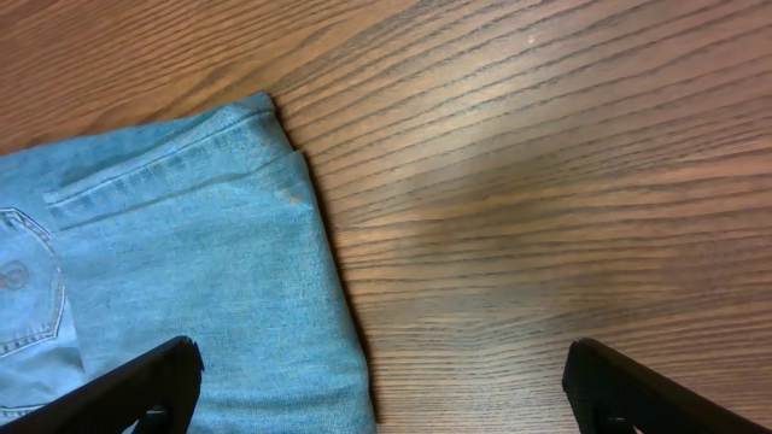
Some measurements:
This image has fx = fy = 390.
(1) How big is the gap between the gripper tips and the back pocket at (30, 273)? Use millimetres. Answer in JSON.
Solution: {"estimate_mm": 378}
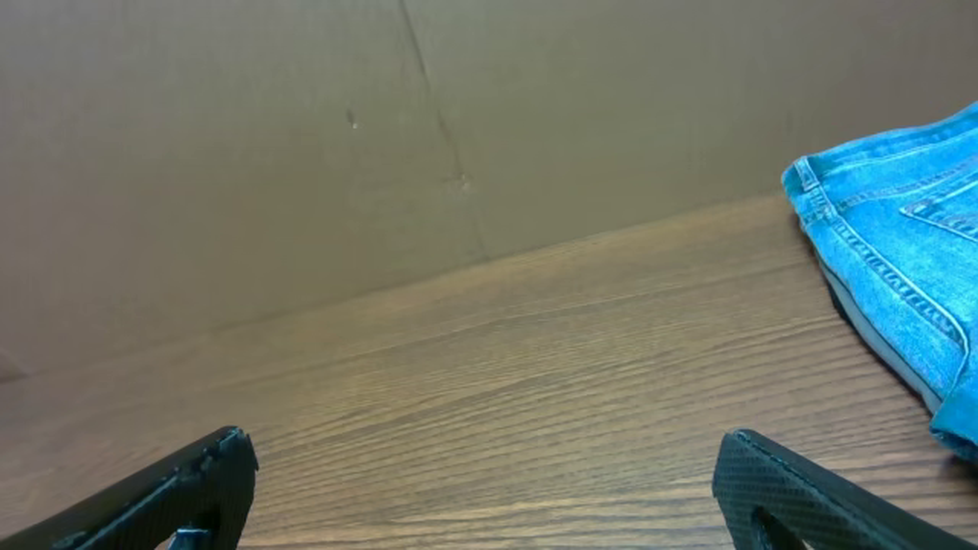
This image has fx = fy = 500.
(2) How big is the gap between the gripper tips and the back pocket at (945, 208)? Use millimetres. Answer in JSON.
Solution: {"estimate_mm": 443}
